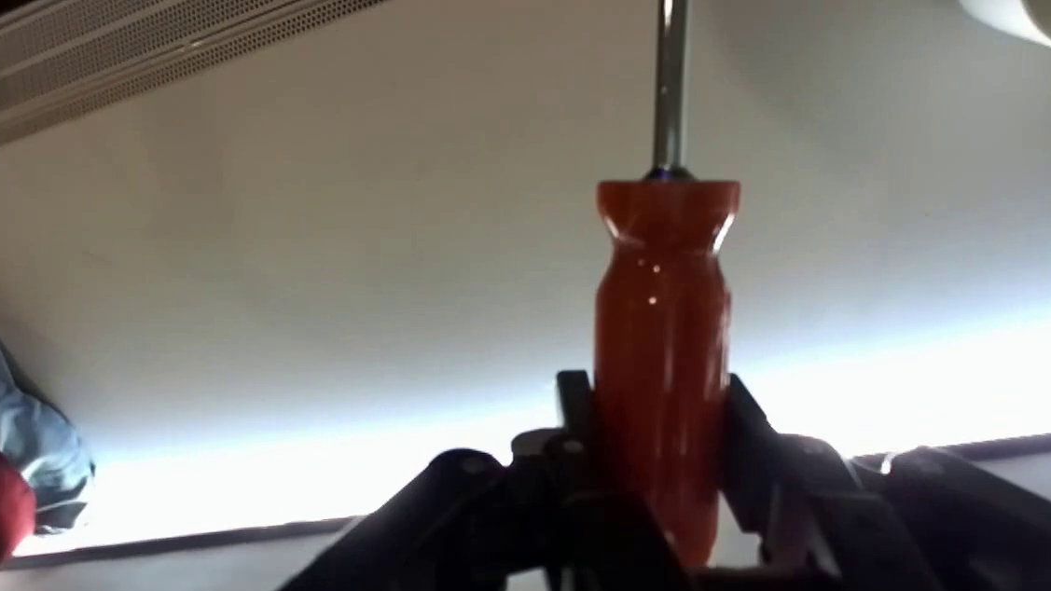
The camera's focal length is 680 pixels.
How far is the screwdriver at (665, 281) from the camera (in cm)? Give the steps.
True size: about 2.5 cm
Edges: (604, 278), (725, 285)
Size in the image = sqrt((725 - 604)^2 + (285 - 278)^2) = 121 px
Distance from the camera = focal length * true size / size in the image = 680 * 2.5 / 121 = 14.0 cm
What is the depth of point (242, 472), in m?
0.626
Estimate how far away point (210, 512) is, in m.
0.659
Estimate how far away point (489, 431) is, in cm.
55.3
